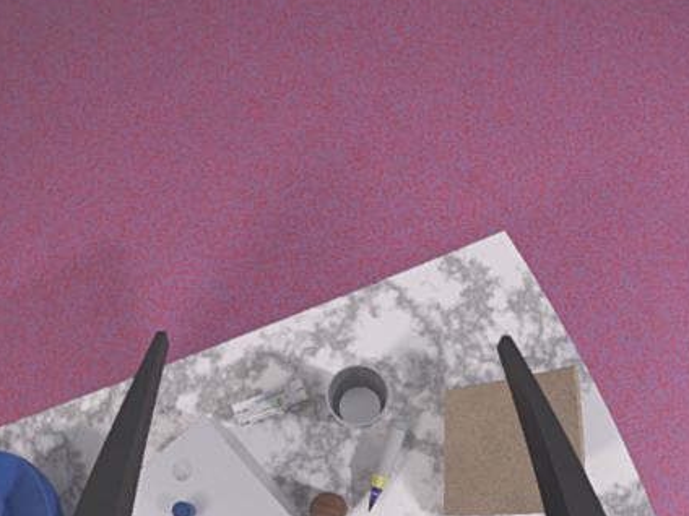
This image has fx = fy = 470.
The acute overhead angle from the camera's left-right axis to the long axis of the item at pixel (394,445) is 72°.
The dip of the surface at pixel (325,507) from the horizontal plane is 0°.
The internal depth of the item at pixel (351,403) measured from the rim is 0.05 metres.
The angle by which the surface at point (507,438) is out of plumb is 53°.
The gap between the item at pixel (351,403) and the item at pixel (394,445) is 0.01 metres.
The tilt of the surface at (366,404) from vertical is 90°.
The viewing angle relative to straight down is 30°.
